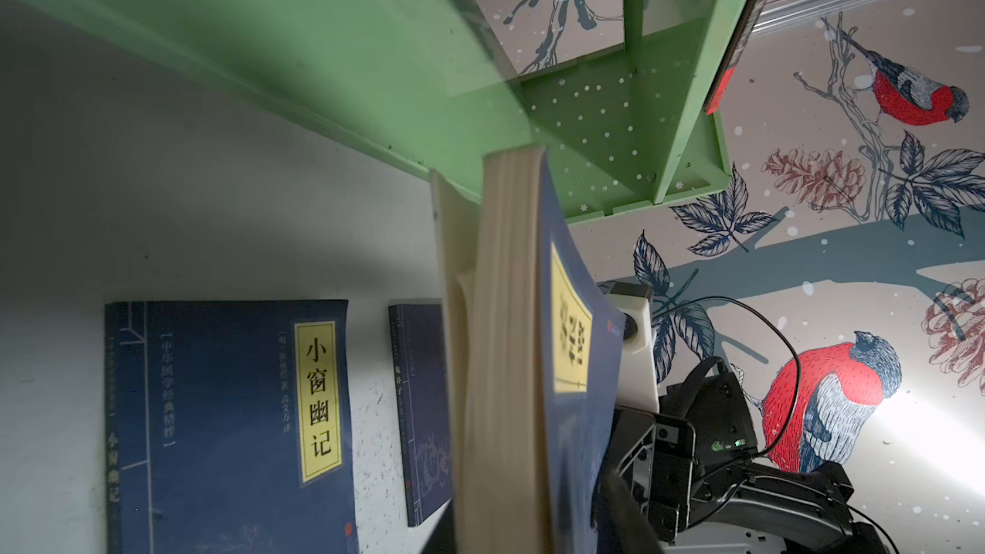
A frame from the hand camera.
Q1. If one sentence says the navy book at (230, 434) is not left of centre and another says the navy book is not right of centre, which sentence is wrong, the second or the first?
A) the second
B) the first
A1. B) the first

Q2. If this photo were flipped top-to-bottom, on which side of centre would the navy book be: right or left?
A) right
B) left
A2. B) left

